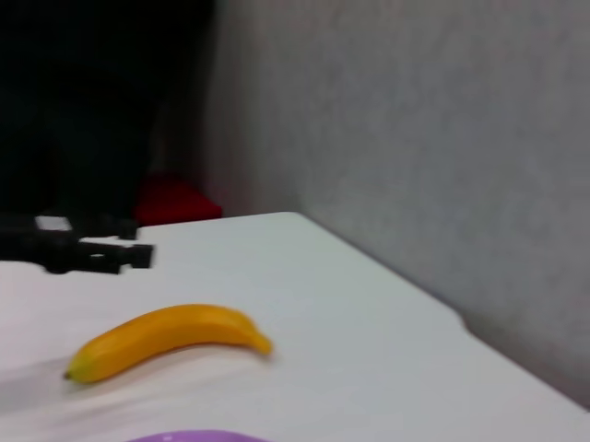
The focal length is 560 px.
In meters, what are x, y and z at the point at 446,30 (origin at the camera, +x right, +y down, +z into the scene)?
(0.173, -0.228, 0.669)

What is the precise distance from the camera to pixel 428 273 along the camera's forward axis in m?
0.730

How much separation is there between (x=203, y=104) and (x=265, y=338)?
946mm

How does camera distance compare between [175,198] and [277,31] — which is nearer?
[277,31]

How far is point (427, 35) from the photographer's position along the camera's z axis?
697 millimetres

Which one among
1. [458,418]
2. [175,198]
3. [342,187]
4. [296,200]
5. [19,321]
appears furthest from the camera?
[175,198]

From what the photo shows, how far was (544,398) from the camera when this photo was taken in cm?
55.1

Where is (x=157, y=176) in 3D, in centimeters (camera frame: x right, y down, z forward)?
(-41.3, -13.2, 160.7)

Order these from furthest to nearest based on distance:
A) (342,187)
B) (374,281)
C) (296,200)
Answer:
1. (296,200)
2. (342,187)
3. (374,281)

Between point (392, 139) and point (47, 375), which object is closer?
point (47, 375)

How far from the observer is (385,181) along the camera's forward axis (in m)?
0.787

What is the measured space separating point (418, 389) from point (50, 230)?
0.362 meters

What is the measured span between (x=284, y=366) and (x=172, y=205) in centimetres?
89.9

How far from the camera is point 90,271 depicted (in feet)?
1.300

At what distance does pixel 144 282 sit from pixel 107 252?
0.315 m

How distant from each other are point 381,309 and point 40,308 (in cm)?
39.3

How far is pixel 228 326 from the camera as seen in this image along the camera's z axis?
576 millimetres

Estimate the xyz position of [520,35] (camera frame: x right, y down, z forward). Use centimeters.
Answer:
(22.7, -19.4, 58.4)

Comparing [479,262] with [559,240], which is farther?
[479,262]

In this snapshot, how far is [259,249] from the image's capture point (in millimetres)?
834

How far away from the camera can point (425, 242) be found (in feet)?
2.391

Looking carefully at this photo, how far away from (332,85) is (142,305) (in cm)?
45.5

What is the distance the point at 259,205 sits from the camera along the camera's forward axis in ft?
3.834
